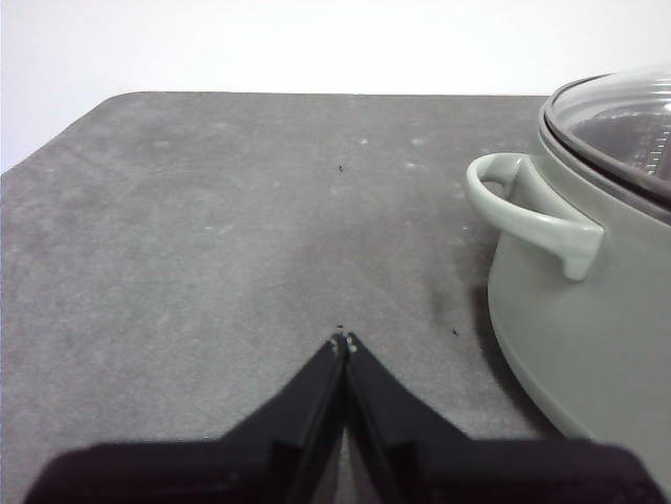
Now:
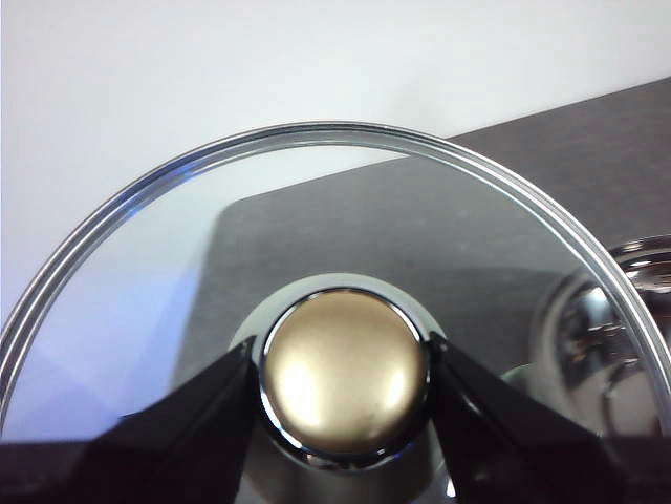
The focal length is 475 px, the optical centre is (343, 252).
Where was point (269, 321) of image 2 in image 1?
moved
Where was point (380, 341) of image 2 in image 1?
moved
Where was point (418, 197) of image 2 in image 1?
[363, 124]
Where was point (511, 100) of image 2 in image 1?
[480, 65]
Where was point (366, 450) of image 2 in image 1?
moved
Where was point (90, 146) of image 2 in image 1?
out of view
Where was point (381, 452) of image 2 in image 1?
moved
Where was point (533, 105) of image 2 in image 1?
[499, 80]
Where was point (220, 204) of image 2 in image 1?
[117, 89]
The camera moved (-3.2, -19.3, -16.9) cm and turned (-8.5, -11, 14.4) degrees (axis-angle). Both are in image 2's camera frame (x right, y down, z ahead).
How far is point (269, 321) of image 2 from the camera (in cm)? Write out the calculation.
Match in image 1: it moved, so can't triangulate
Depth ≈ 11.4 cm
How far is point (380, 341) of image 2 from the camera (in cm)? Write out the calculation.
Match in image 1: it moved, so can't triangulate
Depth ≈ 10.6 cm
